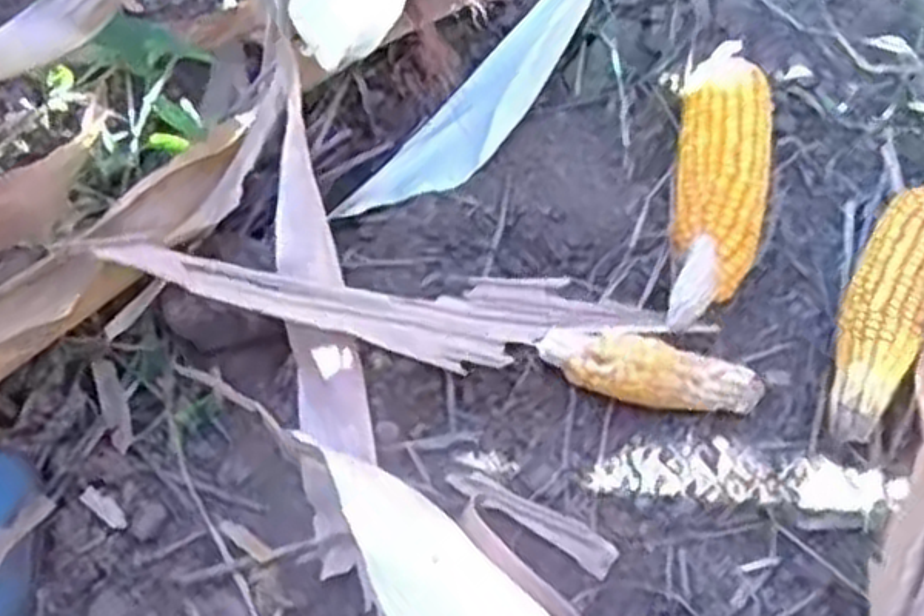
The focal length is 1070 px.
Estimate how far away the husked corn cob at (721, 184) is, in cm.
60.2
